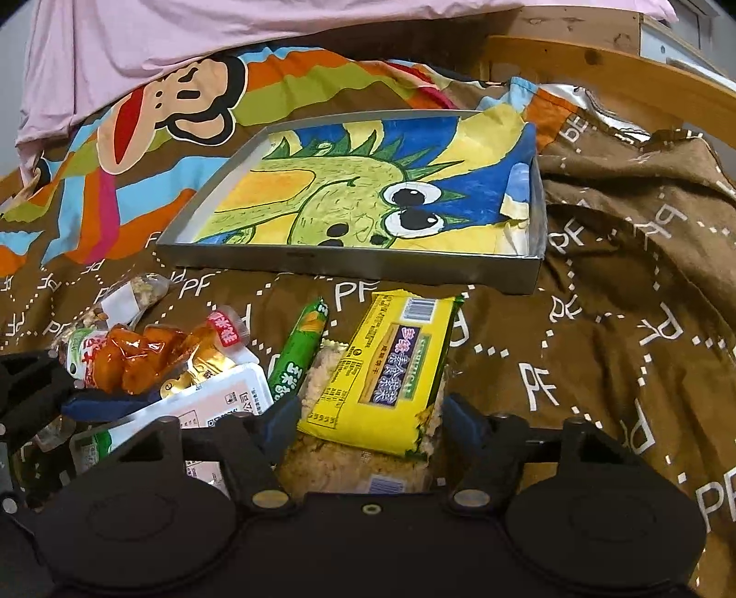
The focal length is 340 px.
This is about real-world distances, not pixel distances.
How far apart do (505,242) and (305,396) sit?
180mm

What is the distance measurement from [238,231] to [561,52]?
0.488 m

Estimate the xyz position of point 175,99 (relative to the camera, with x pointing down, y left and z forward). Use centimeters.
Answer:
(-37.7, 34.2, 43.3)

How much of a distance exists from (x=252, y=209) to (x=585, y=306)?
333 mm

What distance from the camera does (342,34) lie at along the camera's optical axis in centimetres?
50.2

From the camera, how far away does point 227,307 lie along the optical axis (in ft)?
0.777

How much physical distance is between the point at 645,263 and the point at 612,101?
27.4cm

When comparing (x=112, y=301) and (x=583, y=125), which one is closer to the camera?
(x=112, y=301)

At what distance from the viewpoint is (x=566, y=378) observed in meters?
0.163

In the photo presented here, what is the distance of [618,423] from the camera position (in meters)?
0.138

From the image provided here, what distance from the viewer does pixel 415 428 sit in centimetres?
13.8

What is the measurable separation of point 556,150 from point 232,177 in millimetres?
380

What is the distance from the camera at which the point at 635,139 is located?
8.50 inches

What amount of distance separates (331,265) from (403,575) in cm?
22.1

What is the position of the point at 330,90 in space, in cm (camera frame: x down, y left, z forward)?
(-33.5, 6.3, 42.6)

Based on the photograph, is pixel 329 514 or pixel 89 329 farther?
pixel 89 329

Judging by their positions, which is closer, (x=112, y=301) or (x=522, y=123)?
(x=112, y=301)

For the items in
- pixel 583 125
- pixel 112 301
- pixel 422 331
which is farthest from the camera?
pixel 583 125

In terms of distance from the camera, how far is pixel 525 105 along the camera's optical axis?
320mm

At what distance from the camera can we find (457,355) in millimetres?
186

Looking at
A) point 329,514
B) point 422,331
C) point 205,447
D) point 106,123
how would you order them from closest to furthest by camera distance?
point 329,514 < point 205,447 < point 422,331 < point 106,123

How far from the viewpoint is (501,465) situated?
6.7 cm

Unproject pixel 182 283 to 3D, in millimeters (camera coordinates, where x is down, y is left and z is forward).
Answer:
(-32, 177, 285)
